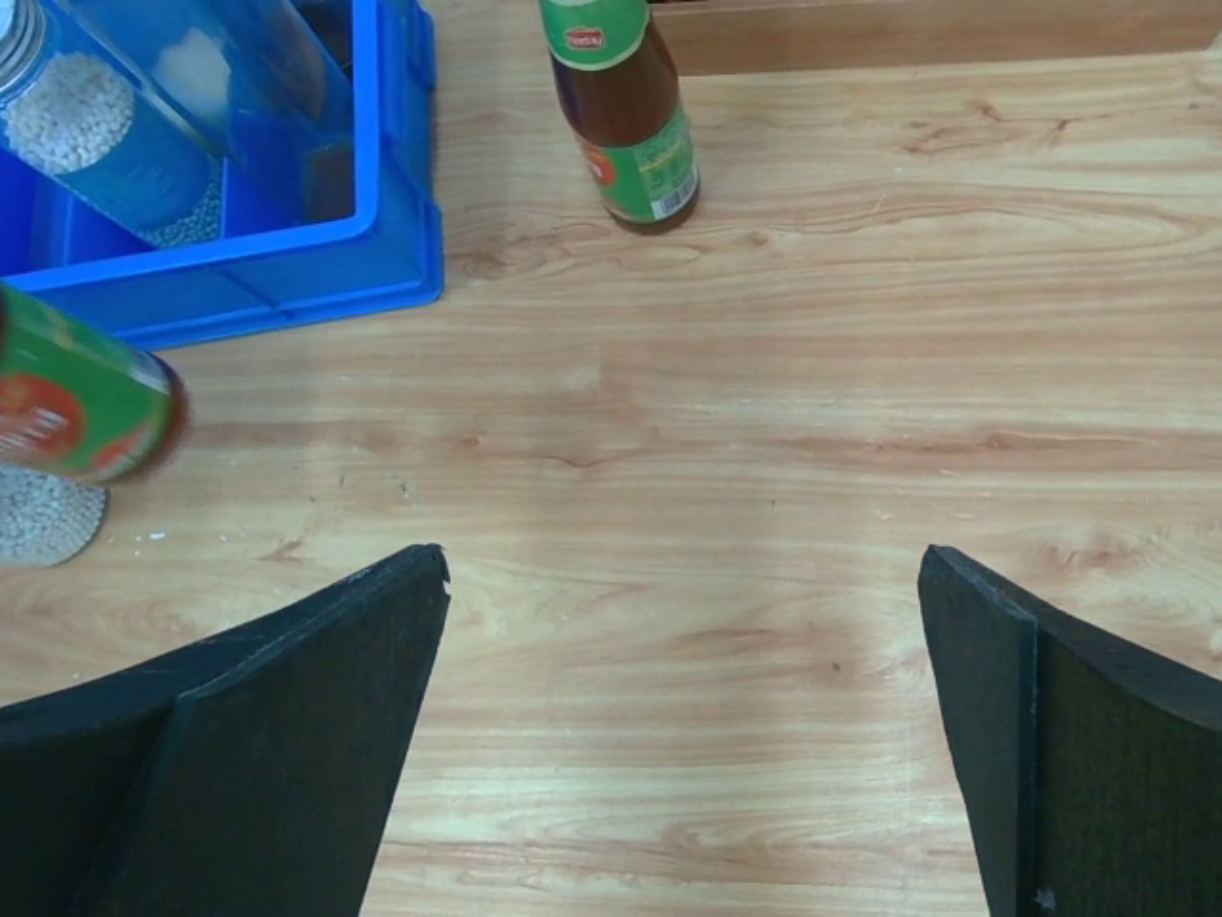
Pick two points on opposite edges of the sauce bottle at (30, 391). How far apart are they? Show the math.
Real size ≈ 5.1 cm
Edge pixels: (12, 463), (53, 308)
Apparent size = √((53 - 12)² + (463 - 308)²) = 160 px
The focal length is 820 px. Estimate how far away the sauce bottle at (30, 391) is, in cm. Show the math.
Distance from the camera = focal length × real size / apparent size = 820 × 5.1 / 160 = 26.1 cm
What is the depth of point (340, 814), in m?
0.11
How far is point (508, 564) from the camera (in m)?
0.41
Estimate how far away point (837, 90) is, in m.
0.45
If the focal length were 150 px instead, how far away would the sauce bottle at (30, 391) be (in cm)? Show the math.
Distance from the camera = focal length × real size / apparent size = 150 × 5.1 / 160 = 4.8 cm
